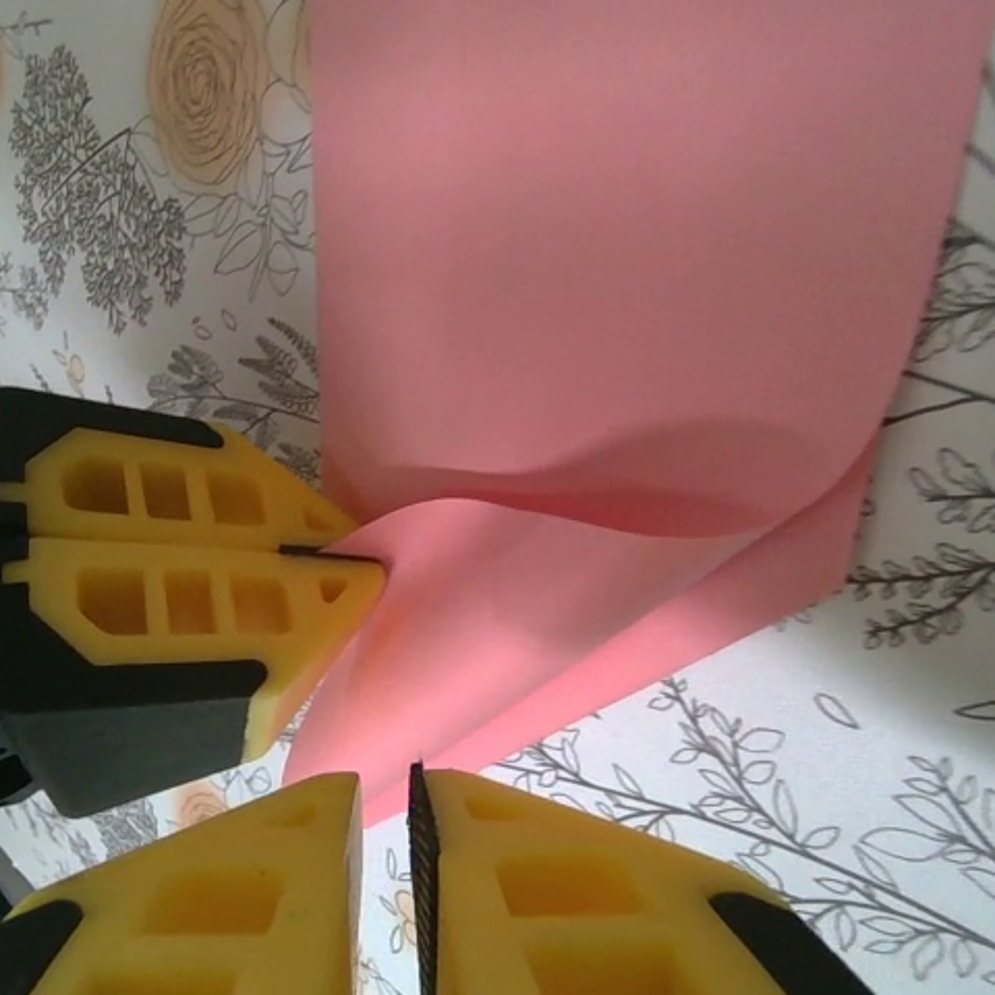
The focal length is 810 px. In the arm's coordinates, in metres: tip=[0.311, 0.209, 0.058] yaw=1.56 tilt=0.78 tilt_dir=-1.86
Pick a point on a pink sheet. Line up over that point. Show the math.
Pink sheet: at (631, 237)
Where the gripper would land: (585, 676)
Error right in the image ≈ 0.002 m
Error up in the image ≈ 0.064 m
Image right, in the arm's axes = (cos(yaw), sin(yaw)) = (cos(1.56), sin(1.56)) = (0.011, 1.000)
Image up, in the arm's axes = (-sin(yaw), cos(yaw)) = (-1.000, 0.011)
Move = error right × image right + error up × image up = 0.002 × (0.011, 1.000) + 0.064 × (-1.000, 0.011) = (-0.064, 0.003) m
Target = tip + move = (0.311, 0.209) + (-0.064, 0.003) = (0.247, 0.212) m
Length of the move = √((-0.064)² + 0.003²) = 0.064 m
Lined up before moving (within 0.02 m)? 0.064 ≥ 0.02, so no
